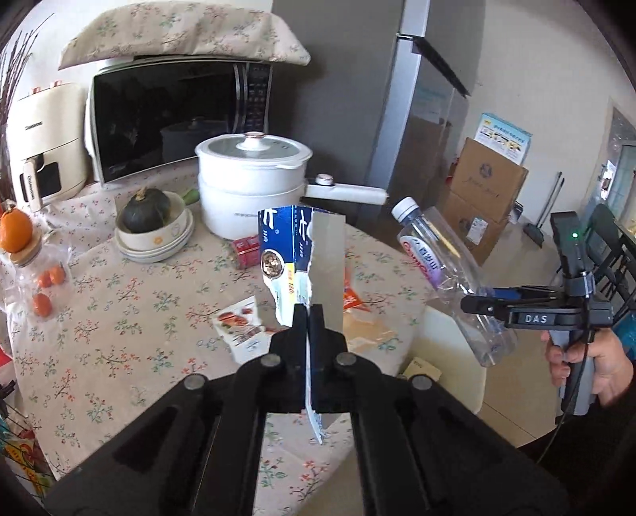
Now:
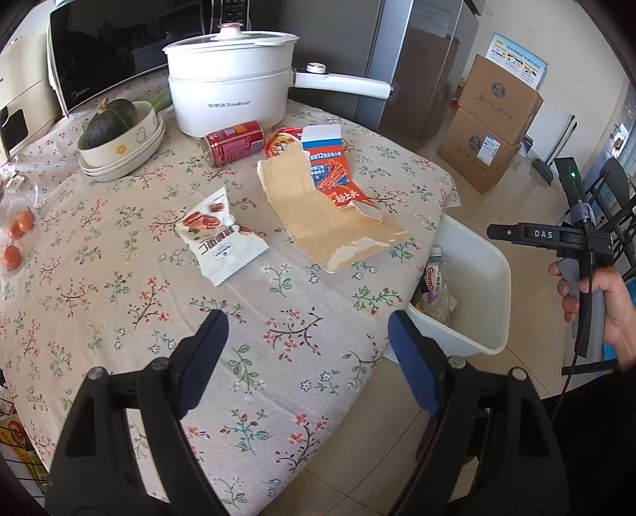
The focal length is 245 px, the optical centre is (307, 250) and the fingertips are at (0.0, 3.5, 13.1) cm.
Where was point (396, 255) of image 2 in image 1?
[383, 348]
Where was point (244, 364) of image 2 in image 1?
[268, 426]
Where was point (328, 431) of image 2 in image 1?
[328, 473]
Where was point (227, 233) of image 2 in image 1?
[255, 332]
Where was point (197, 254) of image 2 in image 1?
[231, 345]
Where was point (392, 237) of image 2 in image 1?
[380, 336]
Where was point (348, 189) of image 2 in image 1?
[346, 295]
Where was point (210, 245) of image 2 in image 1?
[242, 340]
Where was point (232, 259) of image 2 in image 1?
[259, 351]
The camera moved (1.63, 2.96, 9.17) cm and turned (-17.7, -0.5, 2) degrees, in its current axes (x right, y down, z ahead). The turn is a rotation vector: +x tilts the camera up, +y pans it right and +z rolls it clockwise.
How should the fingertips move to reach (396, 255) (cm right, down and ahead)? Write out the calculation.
Same point in image 1: (383, 348)
Lens distortion: too large to triangulate
Depth by eye ~ 27.4 cm
Right of the camera ~ 10.4 cm
Down from the camera ~ 0.6 cm
Offset = (right, down, depth) - fingertips = (10.4, 0.6, 27.4) - (0.0, 3.5, 13.1) = (10.4, -2.9, 14.3) cm
Would the fingertips close on that exact spot? no
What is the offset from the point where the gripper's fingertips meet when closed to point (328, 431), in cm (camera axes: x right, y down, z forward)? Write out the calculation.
Same point in image 1: (328, 473)
Lens distortion: too large to triangulate
Depth by eye ~ 16.5 cm
Right of the camera ~ 1.7 cm
Down from the camera ~ 15.4 cm
Offset = (right, down, depth) - fingertips = (1.7, 15.4, 16.5) - (0.0, 3.5, 13.1) = (1.7, 11.9, 3.4) cm
Would the fingertips close on that exact spot? no
